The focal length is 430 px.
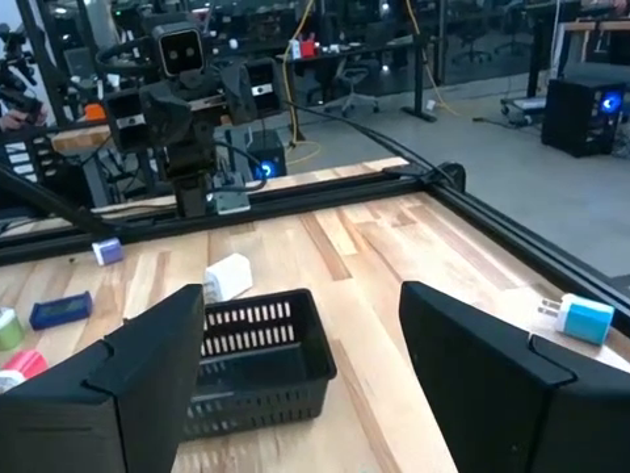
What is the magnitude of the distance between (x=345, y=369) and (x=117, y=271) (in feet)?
1.168

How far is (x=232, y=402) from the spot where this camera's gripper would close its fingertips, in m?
0.212

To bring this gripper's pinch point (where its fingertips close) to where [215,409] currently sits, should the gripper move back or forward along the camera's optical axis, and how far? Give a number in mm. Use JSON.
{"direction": "forward", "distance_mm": 181}

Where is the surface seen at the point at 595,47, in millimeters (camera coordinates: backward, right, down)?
(-3315, 2041, -1381)

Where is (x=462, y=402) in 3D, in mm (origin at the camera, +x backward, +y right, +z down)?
(-83, 27, 31)

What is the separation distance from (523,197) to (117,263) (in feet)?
8.369

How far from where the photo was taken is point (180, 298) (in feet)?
0.304

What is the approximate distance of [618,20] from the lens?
109.48 inches

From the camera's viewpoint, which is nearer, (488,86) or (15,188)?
(15,188)

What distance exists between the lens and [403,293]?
11.0 cm

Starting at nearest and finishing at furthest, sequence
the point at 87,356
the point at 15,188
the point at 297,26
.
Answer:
1. the point at 87,356
2. the point at 15,188
3. the point at 297,26

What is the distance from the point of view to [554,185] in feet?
8.926

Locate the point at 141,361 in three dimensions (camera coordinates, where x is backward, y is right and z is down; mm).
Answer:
(-65, -27, 20)

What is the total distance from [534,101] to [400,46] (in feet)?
4.057

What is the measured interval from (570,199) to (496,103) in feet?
6.801

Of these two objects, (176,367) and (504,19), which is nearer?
(176,367)

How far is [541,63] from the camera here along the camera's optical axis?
3956 millimetres

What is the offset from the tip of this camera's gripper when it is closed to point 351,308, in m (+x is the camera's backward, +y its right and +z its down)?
(-0.341, 0.037, 0.056)

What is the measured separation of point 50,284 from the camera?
0.540 metres

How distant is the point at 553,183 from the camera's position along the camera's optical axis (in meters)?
2.764

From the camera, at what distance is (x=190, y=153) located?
57.6 centimetres

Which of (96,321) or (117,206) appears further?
(117,206)

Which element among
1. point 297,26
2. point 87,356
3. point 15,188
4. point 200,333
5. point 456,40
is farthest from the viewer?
point 456,40

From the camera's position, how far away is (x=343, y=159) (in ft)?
10.626

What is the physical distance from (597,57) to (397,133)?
5.105 ft

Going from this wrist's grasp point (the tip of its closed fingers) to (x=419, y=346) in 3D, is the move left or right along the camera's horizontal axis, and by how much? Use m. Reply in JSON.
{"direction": "right", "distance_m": 0.024}

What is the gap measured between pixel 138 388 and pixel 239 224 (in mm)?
609
